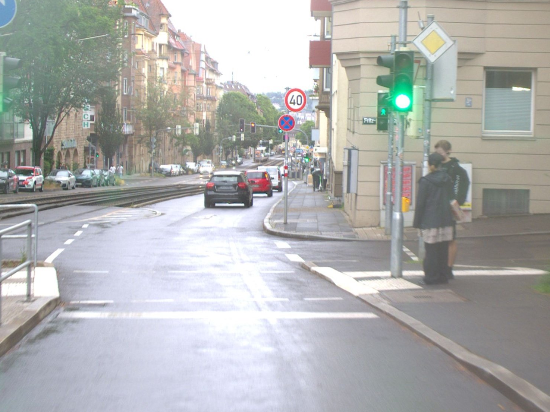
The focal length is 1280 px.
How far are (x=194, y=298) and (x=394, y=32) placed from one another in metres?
15.0

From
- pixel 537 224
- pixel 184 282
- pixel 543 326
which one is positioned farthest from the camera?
pixel 537 224

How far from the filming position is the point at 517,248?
23.9 metres

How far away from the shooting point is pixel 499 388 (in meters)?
8.93

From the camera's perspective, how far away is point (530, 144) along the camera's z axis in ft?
95.2

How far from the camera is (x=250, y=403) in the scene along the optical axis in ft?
27.5

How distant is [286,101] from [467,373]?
853 inches

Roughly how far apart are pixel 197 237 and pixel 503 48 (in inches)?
326

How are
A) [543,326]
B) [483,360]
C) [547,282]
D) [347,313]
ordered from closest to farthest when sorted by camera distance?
[483,360] < [543,326] < [347,313] < [547,282]

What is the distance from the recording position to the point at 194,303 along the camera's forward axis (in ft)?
47.1

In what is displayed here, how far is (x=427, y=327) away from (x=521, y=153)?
17.4 metres

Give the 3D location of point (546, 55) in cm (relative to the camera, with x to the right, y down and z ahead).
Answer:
(613, -337, 2882)

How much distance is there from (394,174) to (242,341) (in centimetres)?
1777

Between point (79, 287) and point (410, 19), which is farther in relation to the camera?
point (410, 19)

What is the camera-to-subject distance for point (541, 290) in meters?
15.4

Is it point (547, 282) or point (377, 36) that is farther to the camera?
point (377, 36)

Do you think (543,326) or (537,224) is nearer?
(543,326)

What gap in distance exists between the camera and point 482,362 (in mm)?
9727

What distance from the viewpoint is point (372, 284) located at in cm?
1660

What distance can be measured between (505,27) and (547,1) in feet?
3.62

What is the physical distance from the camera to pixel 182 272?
18.2 meters

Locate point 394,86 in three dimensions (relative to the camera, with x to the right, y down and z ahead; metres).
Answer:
(2.71, -2.70, 29.02)

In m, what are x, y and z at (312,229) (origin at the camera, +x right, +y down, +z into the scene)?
(0.83, 0.51, 28.14)
